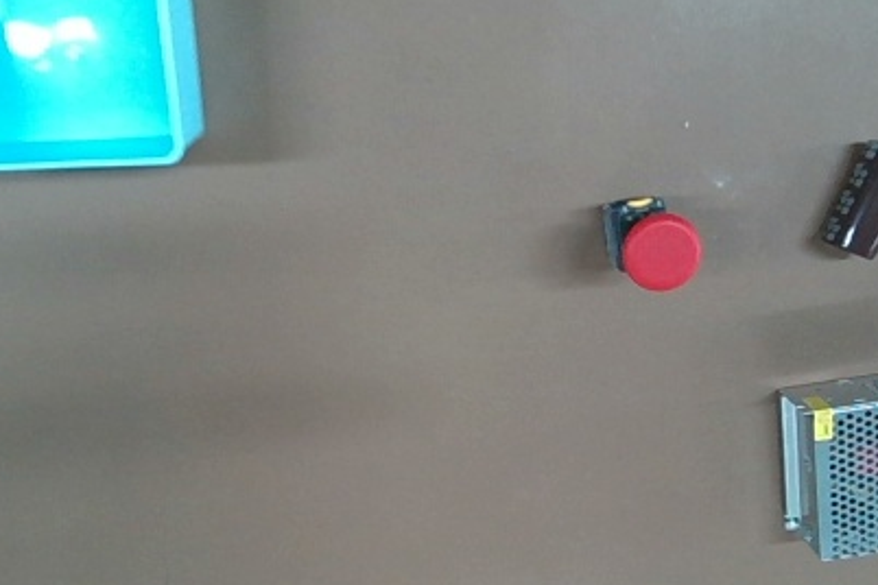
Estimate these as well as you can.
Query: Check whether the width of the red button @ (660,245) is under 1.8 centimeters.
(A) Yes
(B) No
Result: (B)
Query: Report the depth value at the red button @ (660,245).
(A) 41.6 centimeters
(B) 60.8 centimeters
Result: (A)
